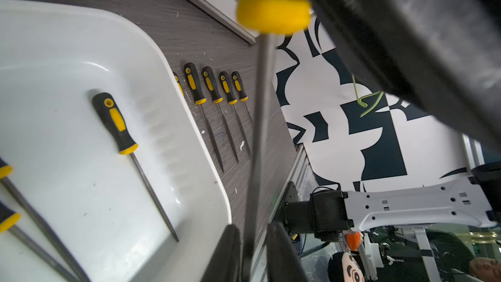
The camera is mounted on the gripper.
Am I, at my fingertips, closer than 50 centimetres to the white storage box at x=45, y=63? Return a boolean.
true

